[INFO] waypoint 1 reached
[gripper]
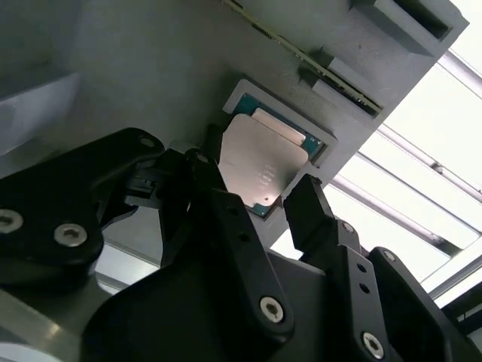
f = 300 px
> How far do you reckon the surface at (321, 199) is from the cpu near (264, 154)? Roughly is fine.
3 centimeters
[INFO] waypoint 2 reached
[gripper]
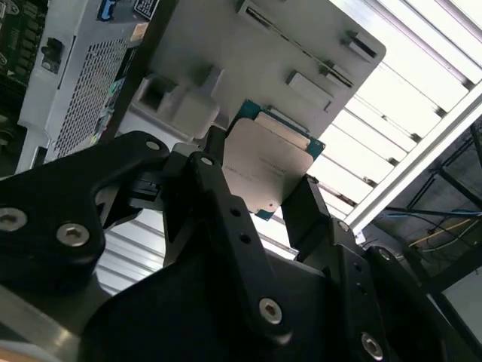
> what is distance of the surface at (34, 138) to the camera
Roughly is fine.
22 centimeters
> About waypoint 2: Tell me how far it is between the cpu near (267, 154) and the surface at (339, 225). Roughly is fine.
5 centimeters
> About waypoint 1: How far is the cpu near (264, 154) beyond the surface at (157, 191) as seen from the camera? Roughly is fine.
4 centimeters
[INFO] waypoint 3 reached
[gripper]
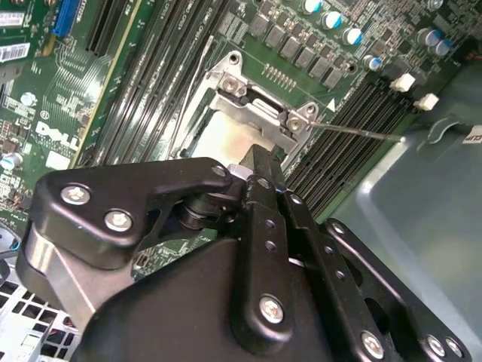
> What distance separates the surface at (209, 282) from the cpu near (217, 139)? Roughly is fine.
13 centimeters
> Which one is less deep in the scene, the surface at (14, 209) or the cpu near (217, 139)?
The cpu near (217, 139)
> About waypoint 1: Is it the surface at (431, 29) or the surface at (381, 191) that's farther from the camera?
The surface at (381, 191)
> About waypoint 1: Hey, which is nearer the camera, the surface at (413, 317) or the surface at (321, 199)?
The surface at (413, 317)
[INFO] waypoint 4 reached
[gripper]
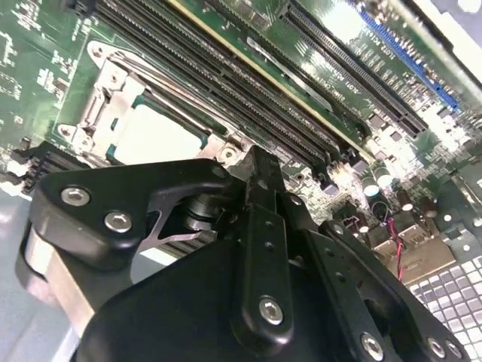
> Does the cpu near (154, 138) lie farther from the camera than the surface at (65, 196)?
Yes
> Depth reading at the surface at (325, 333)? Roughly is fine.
7 centimeters
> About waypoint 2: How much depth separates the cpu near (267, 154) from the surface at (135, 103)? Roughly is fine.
17 centimeters
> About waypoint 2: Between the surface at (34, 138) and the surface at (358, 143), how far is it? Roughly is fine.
35 centimeters
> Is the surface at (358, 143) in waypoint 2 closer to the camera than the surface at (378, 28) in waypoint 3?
No
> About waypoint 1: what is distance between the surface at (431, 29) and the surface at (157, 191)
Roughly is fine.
12 centimeters
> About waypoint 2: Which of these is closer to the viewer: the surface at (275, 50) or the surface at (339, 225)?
The surface at (339, 225)
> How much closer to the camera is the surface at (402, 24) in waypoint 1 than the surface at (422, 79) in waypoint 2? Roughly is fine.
23 centimeters
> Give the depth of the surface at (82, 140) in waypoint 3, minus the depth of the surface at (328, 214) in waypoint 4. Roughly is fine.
-4 centimeters
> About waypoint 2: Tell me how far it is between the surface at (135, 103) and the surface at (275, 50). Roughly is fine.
16 centimeters
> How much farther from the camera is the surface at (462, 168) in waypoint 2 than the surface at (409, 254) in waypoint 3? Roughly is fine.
116 centimeters
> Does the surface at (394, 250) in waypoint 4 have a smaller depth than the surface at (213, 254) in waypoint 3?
No
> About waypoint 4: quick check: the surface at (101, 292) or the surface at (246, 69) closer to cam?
The surface at (101, 292)
